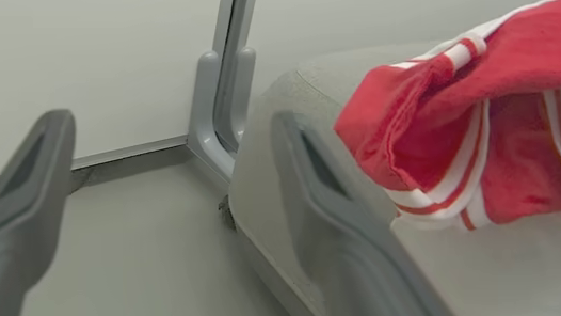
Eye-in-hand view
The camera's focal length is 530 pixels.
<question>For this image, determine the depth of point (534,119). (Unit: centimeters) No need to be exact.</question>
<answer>roughly 22 cm</answer>
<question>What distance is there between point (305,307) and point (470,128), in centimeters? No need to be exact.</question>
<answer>roughly 45 cm</answer>
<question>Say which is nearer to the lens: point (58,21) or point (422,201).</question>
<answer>point (422,201)</answer>
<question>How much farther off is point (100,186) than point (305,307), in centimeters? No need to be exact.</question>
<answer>roughly 26 cm</answer>
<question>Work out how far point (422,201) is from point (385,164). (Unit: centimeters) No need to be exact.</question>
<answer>roughly 2 cm</answer>
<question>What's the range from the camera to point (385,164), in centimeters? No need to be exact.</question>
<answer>roughly 22 cm</answer>
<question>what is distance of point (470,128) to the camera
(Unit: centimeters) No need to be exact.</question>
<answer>roughly 22 cm</answer>
